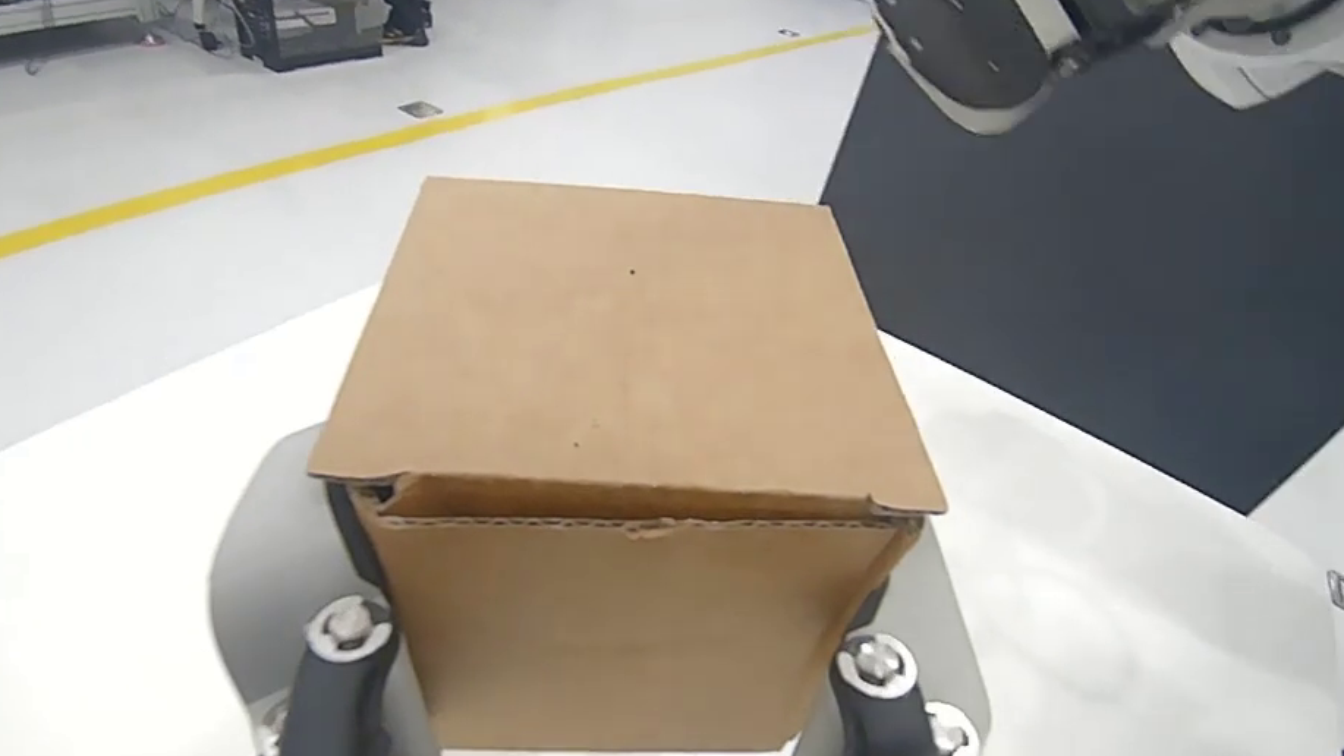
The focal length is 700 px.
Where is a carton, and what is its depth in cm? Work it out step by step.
Location: (628, 526)
Endpoints: (308, 456), (940, 489)
Span in pixels = √((940 − 308)² + (489 − 456)²) = 633 px
Actual span ≈ 8.3 cm
Distance = focal length × actual span ÷ span in pixels = 700 × 8.3 ÷ 633 = 9.2 cm
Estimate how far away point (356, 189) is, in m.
1.900
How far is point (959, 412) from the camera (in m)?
0.465
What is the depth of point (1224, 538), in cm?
41.4
